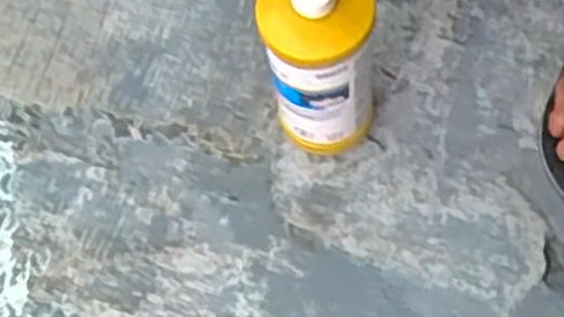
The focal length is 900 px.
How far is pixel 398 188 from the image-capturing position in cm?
78.4

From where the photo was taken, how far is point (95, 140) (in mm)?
818

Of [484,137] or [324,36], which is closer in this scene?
[324,36]

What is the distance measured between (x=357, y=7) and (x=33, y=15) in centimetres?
38.4

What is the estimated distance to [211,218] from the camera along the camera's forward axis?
2.589 ft

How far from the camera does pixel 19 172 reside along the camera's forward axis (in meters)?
0.808

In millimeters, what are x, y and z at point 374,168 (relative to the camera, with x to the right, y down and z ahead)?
(81, 9, 790)

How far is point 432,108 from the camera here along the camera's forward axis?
0.805m

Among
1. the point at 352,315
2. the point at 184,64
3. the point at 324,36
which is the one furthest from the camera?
the point at 184,64

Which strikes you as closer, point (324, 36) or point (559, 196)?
point (324, 36)

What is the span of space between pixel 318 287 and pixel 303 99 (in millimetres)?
170

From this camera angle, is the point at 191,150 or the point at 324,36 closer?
the point at 324,36

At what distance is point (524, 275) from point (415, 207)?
10.6 cm

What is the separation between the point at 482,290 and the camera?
749mm

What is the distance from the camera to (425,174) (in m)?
0.785

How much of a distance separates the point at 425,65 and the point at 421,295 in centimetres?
20.9

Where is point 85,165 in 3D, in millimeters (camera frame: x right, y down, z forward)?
(-176, 6, 813)

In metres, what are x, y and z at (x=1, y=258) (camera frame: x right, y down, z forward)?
(-0.237, 0.084, 0.777)

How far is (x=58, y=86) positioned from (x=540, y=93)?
442 mm

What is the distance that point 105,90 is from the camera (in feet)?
2.728

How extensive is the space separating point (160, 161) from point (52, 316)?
0.159m

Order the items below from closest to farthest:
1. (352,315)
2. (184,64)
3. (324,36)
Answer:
(324,36)
(352,315)
(184,64)

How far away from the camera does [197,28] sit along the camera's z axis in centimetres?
84.8
